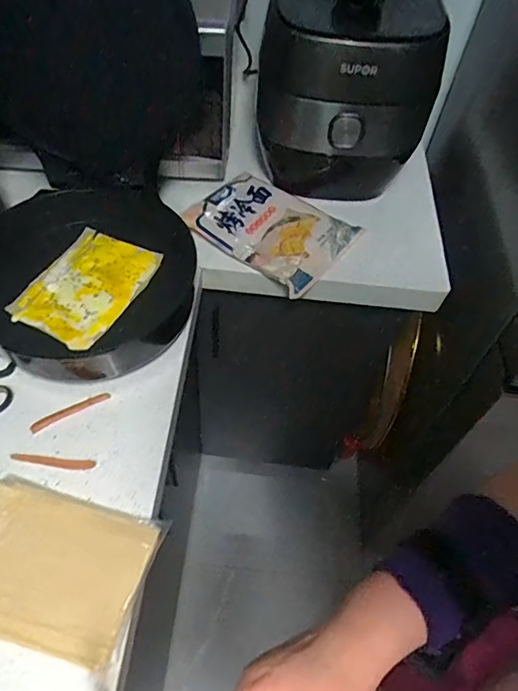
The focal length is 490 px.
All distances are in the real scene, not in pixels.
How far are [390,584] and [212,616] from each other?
46.13 inches

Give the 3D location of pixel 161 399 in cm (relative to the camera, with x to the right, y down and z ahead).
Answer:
(-12.4, 6.9, 62.0)

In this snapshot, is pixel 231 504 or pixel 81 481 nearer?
pixel 81 481

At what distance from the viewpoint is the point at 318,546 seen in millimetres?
1481

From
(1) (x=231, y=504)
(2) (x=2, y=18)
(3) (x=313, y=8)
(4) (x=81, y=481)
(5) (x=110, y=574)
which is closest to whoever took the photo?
(5) (x=110, y=574)

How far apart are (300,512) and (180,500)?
36.6 centimetres

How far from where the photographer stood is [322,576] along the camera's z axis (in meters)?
1.47

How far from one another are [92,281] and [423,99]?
0.65 m

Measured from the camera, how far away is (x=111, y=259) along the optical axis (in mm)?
706

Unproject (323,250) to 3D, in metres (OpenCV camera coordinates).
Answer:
(0.103, -0.153, 0.807)

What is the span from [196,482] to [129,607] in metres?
0.95

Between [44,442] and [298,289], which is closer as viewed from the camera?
[44,442]

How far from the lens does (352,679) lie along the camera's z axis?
308 millimetres

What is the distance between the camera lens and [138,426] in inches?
23.88

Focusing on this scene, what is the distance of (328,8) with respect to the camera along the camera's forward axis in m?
0.86

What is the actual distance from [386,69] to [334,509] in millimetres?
1183

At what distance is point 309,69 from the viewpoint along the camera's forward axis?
757mm

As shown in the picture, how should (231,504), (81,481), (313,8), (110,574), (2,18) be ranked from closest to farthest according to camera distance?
(110,574), (81,481), (2,18), (313,8), (231,504)

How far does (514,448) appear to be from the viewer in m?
0.79

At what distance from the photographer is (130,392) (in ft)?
2.06

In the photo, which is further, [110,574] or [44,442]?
[44,442]

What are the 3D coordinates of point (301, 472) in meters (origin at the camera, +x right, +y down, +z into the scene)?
(0.128, 0.384, 1.499)

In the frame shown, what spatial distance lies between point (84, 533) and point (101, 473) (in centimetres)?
7.4
